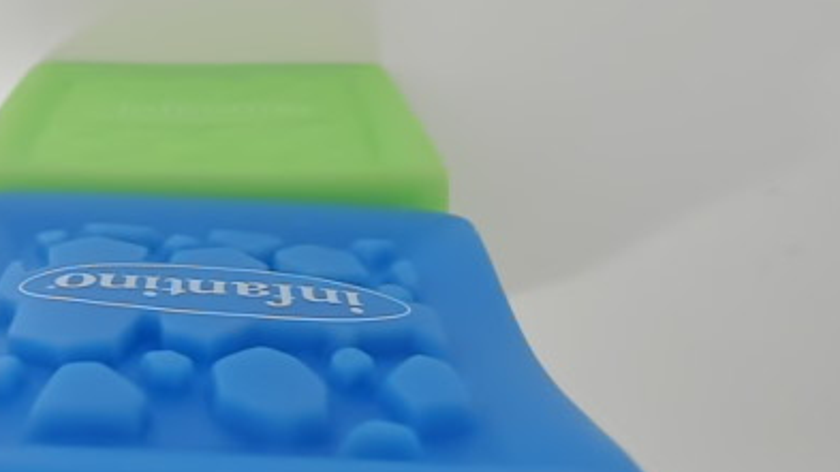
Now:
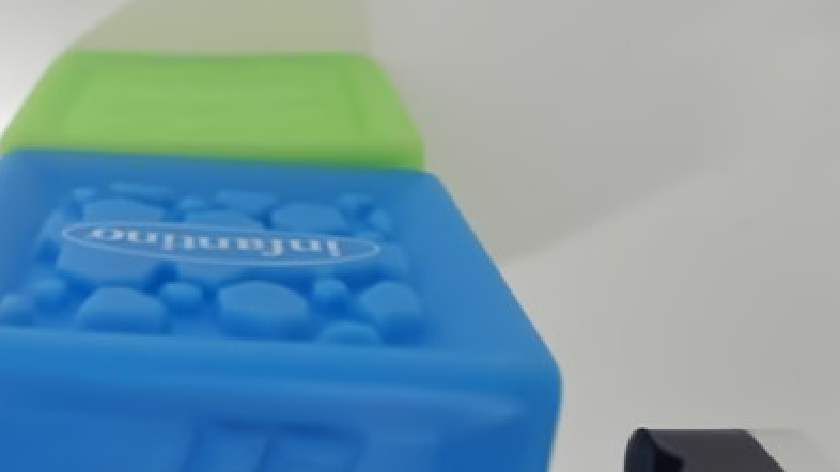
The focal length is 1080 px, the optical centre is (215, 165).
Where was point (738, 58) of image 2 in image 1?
[788, 68]
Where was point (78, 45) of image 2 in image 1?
[51, 56]
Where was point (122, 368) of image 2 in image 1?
out of view
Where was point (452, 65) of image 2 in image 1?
[470, 76]
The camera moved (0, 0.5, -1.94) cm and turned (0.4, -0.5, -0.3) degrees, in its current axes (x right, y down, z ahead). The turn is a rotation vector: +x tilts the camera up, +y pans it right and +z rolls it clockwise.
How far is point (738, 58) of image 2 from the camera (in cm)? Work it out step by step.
In image 1: (788, 68)
Lens distortion: small
Corrected for the turn = (788, 68) rotated by (-0.4, 0.5, 0.3) degrees = (800, 78)
Shift in x = 800 - 738 = 62 px
Pixels from centre = 800 - 215 = 585 px
Depth = (focal length * move right - pixels from centre * move ahead) / shift = (1080 * 0 - 585 * (-1.94)) / 62 = (0 - (-1134.9)) / 62 = 1134.9 / 62 = 18.3 cm
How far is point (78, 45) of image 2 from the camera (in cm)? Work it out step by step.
In image 1: (51, 56)
Lens distortion: small
Corrected for the turn = (51, 56) rotated by (-0.4, 0.5, 0.3) degrees = (61, 63)
Shift in y = 63 - 45 = 18 px
Pixels from centre = 63 - 165 = -102 px
Depth = (focal length * move down - pixels from centre * move ahead) / shift = (1080 * 0.5 - (-102) * (-1.94)) / 18 = (540 - 197.88) / 18 = 342.12 / 18 = 19.0 cm
